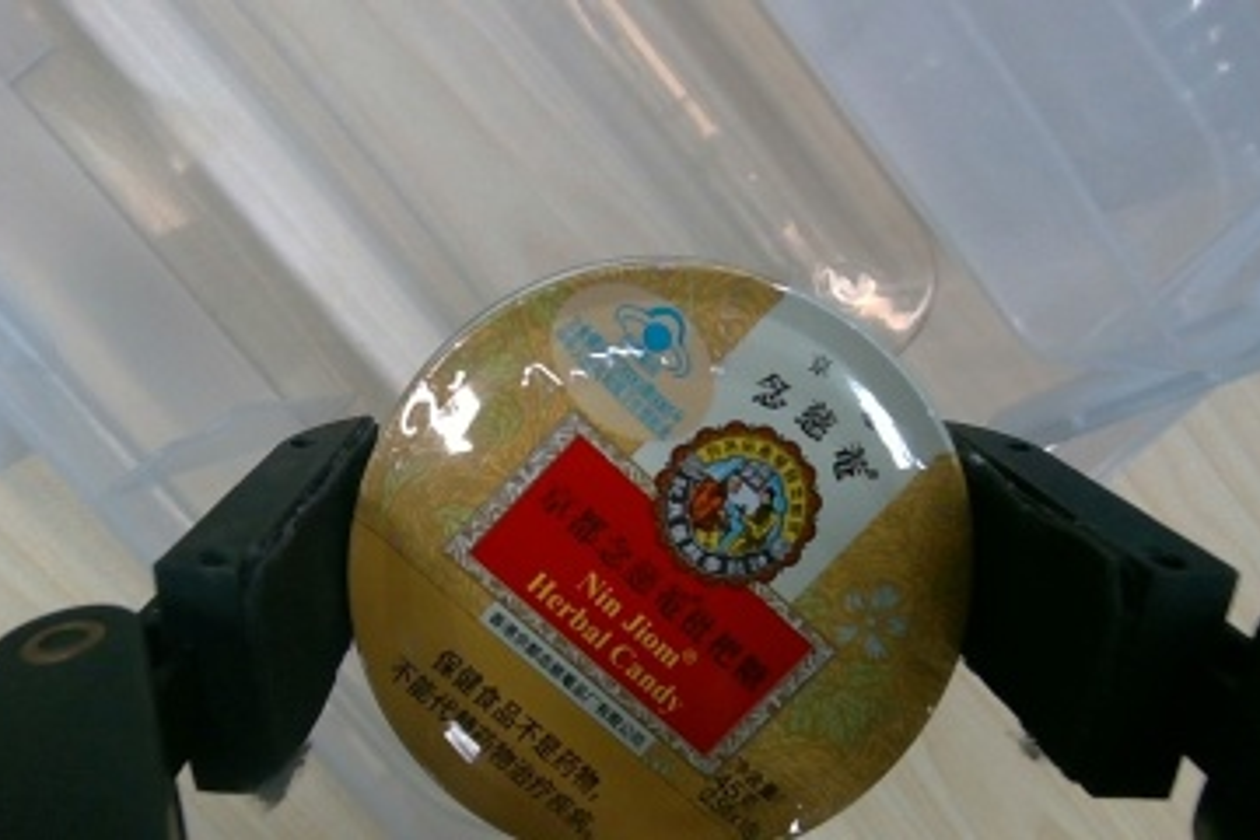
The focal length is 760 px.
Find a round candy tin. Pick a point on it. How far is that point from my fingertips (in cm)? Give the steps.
Where the fingertips would meet: at (643, 463), depth ≈ 11.2 cm
Round candy tin: at (663, 523), depth ≈ 7.1 cm
Ahead = object depth - fingertip depth = 7.1 - 11.2 = -4.1 cm
Right of the fingertips ≈ -0.1 cm
Down from the fingertips ≈ 0.3 cm
Distance = √(ahead² + right² + down²) = √((-4.1)² + (-0.1)² + 0.3²) = 4.1 cm
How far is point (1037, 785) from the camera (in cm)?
24.0
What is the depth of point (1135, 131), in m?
0.23
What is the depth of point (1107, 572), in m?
0.06
